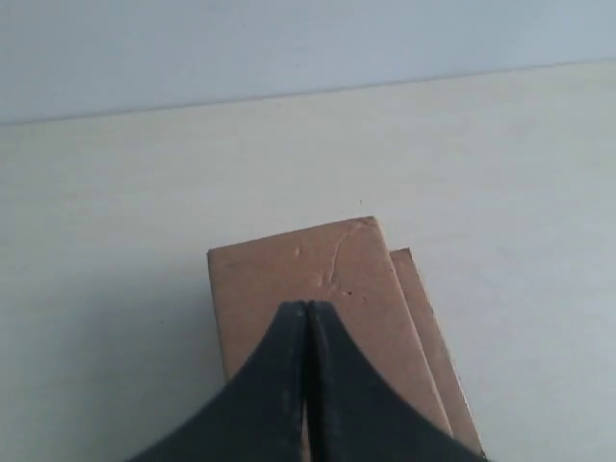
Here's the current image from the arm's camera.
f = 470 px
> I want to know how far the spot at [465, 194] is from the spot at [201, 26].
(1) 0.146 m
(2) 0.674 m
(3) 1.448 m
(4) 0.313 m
4
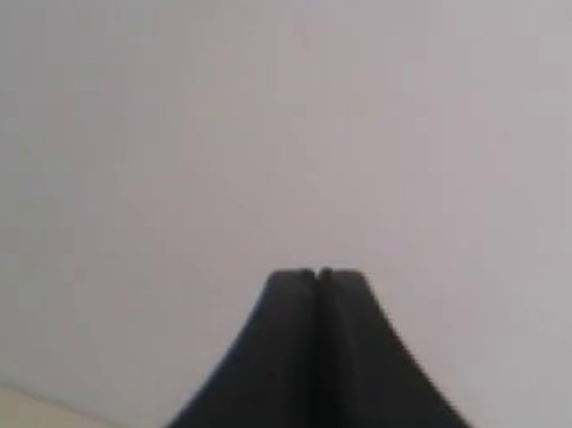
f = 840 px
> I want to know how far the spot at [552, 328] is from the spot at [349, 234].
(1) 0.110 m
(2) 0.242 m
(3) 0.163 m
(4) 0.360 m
2
